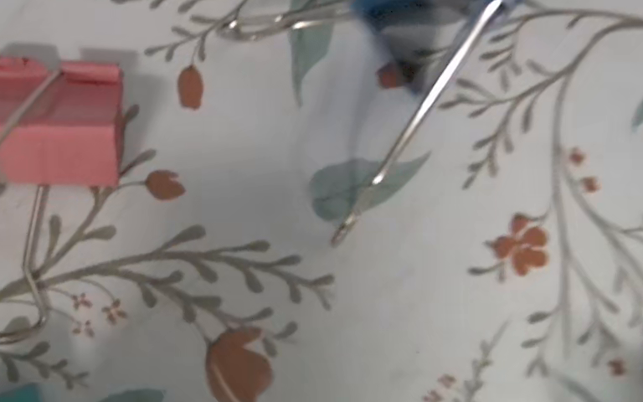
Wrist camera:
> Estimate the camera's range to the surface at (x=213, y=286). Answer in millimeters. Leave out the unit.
126
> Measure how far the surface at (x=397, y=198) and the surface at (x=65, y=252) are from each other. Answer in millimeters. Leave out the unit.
79
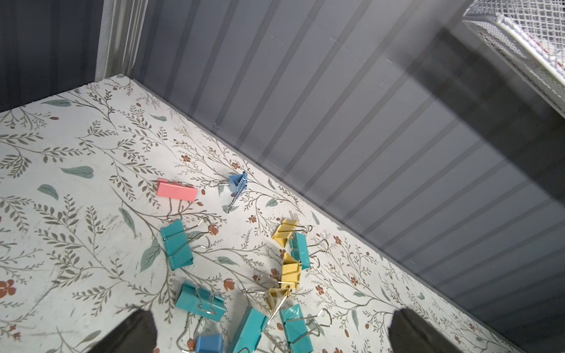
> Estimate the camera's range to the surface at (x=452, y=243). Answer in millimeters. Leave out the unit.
553
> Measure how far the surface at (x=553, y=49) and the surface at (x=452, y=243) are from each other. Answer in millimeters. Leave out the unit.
400
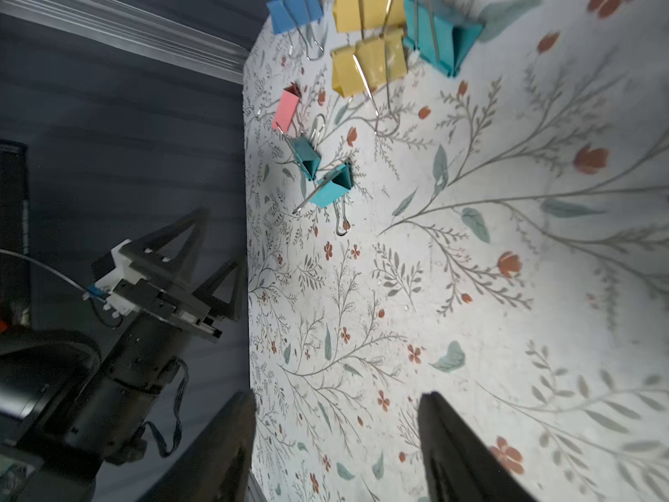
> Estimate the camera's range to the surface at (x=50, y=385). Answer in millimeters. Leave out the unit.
228
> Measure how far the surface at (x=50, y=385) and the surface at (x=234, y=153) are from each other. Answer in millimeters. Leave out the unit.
430
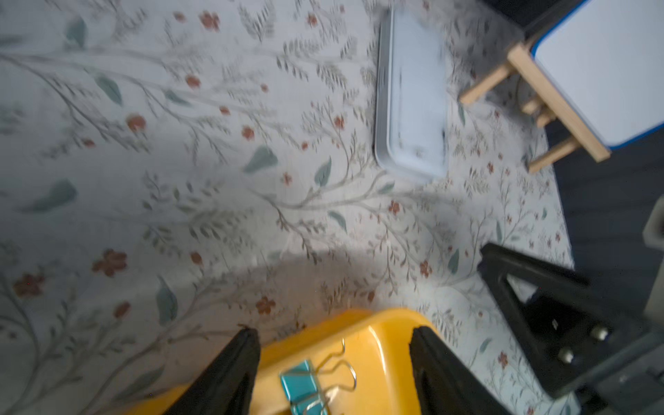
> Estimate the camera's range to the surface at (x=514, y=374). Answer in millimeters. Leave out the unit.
300
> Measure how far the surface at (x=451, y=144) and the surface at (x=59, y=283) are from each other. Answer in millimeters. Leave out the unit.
402
